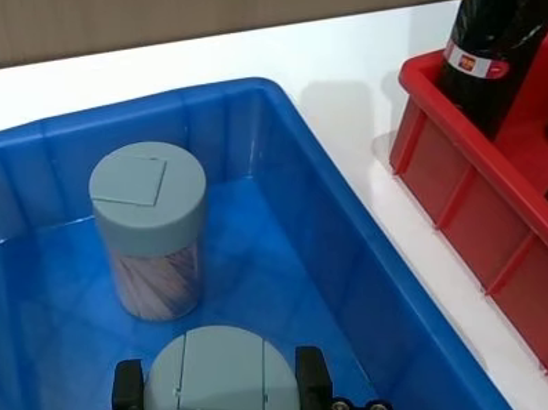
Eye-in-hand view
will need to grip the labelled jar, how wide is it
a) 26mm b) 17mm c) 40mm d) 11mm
c
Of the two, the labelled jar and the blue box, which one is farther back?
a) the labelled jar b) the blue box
b
